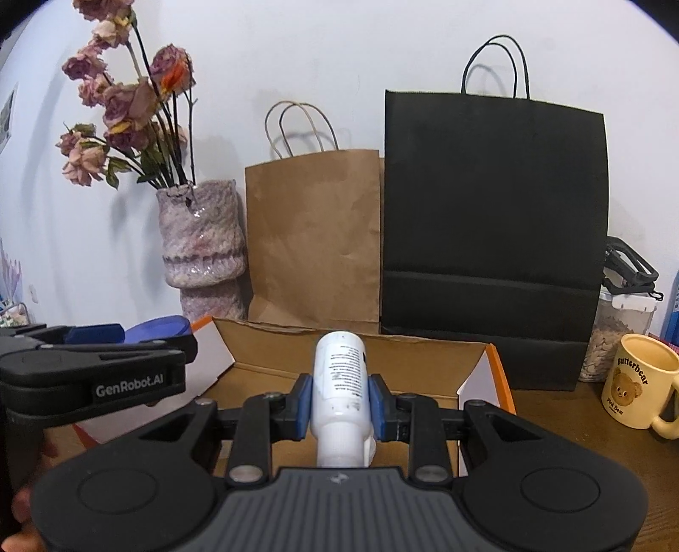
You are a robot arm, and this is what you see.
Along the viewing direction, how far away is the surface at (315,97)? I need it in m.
0.388
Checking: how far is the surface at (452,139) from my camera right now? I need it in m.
0.273
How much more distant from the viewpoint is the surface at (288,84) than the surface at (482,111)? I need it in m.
0.136
